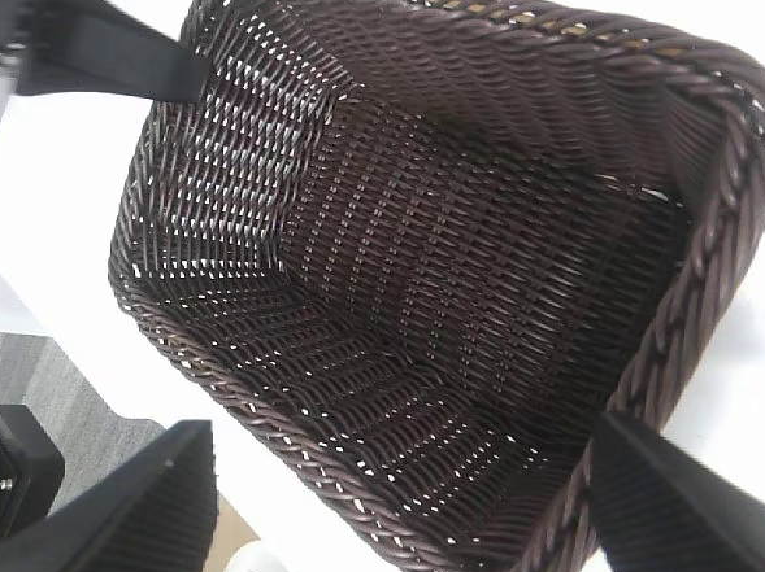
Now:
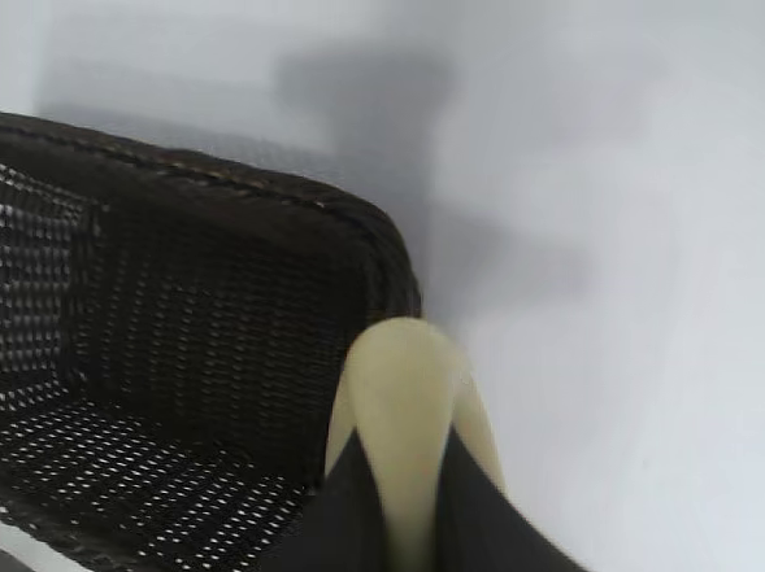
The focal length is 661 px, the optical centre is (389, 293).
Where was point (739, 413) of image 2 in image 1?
out of view
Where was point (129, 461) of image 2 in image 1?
on the gripper
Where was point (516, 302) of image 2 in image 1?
out of view
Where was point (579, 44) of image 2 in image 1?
out of view
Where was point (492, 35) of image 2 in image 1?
out of view
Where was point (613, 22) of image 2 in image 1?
out of view
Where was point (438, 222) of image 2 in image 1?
hidden
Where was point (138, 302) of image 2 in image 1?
[355, 199]
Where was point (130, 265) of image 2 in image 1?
[354, 159]
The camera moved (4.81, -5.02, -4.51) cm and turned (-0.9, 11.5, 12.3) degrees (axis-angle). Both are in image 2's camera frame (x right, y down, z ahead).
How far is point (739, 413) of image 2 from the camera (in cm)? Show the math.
In image 1: out of view, so can't triangulate
Depth by eye ≈ 27.8 cm
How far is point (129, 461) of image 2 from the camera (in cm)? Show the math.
In image 1: it moves with the camera, so can't triangulate
Depth by eye ≈ 10.6 cm
